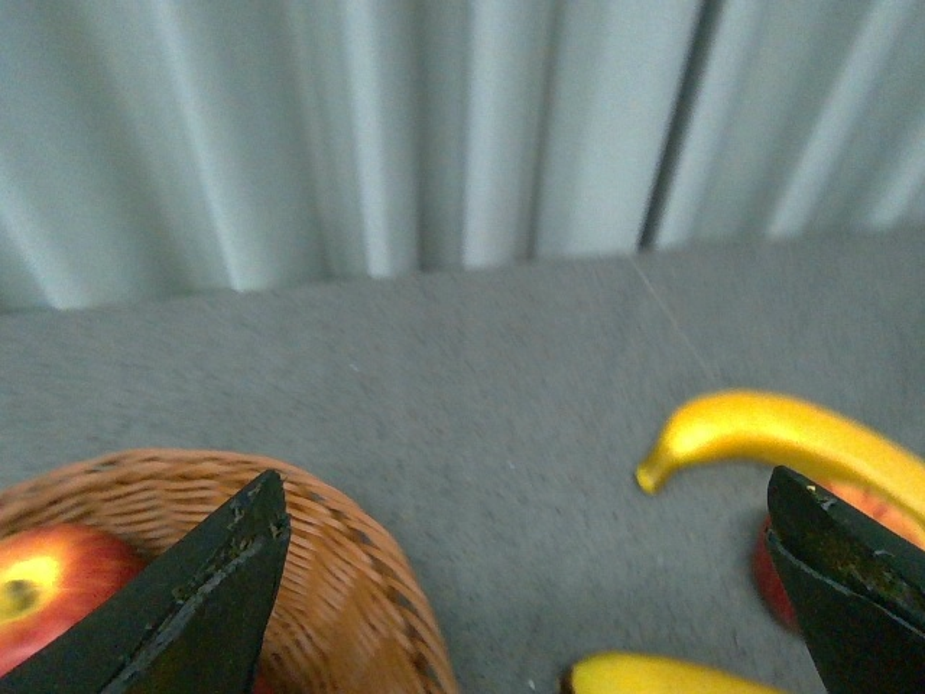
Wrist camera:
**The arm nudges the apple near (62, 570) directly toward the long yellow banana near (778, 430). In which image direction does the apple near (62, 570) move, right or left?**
right

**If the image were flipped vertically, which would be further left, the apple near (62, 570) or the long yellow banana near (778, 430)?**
the apple

